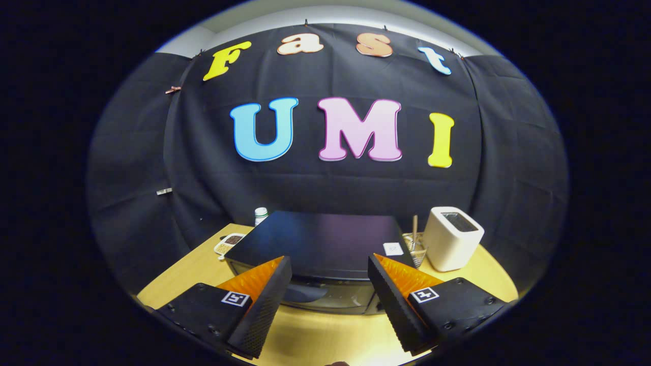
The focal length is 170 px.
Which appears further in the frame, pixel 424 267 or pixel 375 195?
pixel 375 195

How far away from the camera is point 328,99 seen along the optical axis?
0.666 m

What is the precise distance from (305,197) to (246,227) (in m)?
0.330

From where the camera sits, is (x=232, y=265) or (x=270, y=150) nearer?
(x=232, y=265)

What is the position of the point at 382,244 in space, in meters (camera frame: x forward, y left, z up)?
(0.285, -0.098, -0.118)

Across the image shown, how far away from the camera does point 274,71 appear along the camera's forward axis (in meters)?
0.605

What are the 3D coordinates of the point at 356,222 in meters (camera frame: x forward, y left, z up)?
(0.378, -0.063, -0.087)

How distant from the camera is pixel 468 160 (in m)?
0.741

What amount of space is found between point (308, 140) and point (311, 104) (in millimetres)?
199

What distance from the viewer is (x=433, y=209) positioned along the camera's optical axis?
506 millimetres

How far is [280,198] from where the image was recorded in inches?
31.64

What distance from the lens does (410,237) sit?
517 millimetres

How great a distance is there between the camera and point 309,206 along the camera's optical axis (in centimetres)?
81.6

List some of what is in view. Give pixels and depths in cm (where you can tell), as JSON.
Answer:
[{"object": "wooden table", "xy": [315, 337]}, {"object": "toaster oven", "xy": [315, 244], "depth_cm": 30.0}]

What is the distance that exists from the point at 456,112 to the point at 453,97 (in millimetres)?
110

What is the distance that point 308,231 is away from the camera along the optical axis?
1.135 feet

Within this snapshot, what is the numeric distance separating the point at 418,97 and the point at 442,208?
650 millimetres

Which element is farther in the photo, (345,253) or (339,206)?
(339,206)
